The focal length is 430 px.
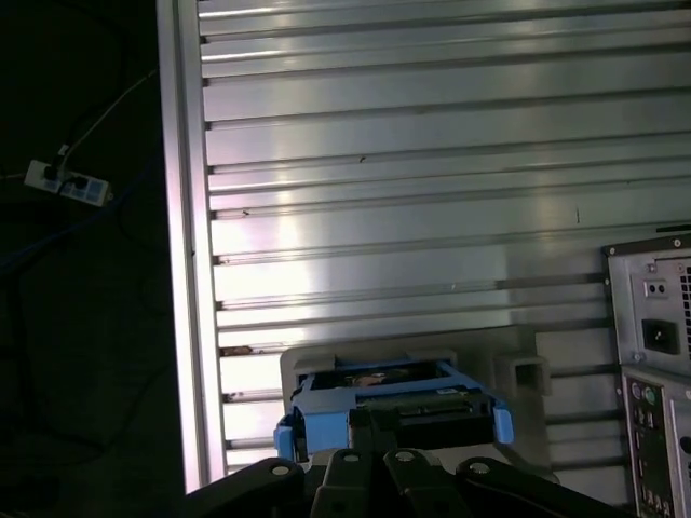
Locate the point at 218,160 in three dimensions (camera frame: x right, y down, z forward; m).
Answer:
(-0.110, -0.093, 0.377)

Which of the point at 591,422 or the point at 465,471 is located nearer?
the point at 465,471

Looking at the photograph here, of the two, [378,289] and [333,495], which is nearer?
[333,495]

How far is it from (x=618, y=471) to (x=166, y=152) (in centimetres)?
47.8

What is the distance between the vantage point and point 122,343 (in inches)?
46.97

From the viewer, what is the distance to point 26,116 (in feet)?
4.010

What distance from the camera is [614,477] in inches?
14.26

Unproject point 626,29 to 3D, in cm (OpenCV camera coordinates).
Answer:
(25.3, -21.1, 37.8)

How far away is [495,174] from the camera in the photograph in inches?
14.76

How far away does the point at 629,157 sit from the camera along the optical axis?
1.225 ft

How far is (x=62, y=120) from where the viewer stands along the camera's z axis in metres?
1.221

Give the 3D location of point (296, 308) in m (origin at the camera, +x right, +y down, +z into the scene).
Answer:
(-0.041, 0.037, 0.372)

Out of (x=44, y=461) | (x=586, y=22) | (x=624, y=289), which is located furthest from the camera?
(x=44, y=461)

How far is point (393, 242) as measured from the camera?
0.374 m

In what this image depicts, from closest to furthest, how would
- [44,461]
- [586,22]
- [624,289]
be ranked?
1. [624,289]
2. [586,22]
3. [44,461]

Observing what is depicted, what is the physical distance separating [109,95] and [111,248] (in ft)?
1.464

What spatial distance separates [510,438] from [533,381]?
14.8 centimetres

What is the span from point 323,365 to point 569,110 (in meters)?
0.308

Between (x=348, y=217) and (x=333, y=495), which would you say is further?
(x=348, y=217)

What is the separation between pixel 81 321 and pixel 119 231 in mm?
273

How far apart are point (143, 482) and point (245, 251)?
1127 mm

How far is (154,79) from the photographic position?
48.28 inches

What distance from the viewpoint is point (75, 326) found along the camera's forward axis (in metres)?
1.193
